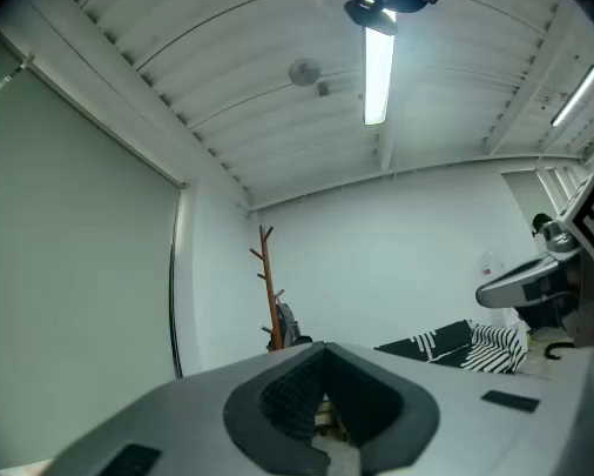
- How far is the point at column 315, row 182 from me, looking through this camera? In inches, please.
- 93 inches
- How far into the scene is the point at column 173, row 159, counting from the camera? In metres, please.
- 1.49 metres
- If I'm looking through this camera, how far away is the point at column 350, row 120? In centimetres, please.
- 166 centimetres
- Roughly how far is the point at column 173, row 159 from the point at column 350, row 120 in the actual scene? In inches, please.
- 71 inches
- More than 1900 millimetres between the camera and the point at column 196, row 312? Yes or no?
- No
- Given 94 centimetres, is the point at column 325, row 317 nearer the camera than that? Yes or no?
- No
